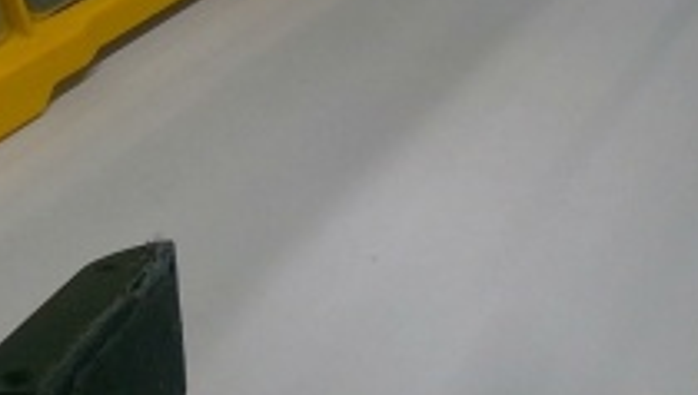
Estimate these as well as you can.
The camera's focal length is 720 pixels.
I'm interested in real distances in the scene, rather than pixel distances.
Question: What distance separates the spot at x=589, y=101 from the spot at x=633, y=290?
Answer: About 4 inches

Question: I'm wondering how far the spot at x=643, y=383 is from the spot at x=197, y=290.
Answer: About 5 inches

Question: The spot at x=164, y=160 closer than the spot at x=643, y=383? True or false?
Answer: False

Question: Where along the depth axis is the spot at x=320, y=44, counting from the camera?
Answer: About 12 inches

